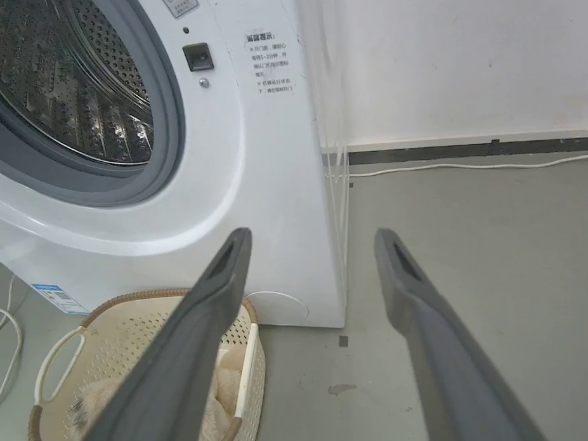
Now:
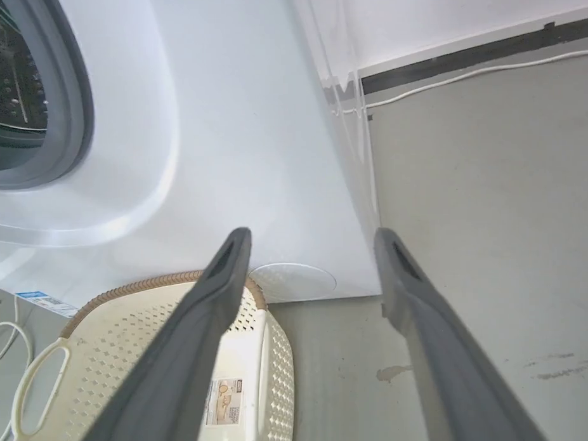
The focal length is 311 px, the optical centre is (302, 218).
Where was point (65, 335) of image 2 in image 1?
[84, 324]
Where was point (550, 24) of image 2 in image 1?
[496, 140]
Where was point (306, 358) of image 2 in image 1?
[274, 371]
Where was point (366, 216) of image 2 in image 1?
[337, 268]
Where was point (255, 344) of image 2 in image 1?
[247, 350]
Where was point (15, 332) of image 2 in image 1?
[5, 319]
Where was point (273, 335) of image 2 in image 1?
[258, 347]
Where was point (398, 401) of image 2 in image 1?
[341, 411]
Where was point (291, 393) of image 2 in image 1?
[261, 396]
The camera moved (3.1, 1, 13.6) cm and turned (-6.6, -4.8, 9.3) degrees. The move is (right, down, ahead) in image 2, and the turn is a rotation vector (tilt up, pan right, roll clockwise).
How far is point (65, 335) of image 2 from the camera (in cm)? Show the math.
Same point in image 1: (84, 324)
Lens distortion: too large to triangulate
Depth ≈ 39.2 cm
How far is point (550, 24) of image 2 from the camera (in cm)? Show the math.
Same point in image 1: (496, 140)
Lens distortion: too large to triangulate
Depth ≈ 59.6 cm
